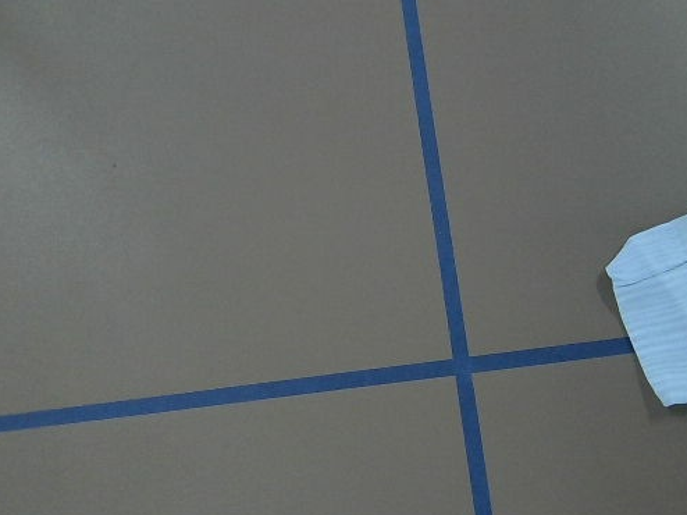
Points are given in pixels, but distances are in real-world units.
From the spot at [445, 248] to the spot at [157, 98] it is 0.22 meters.
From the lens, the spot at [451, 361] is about 0.39 meters away.
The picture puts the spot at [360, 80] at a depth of 0.43 meters.
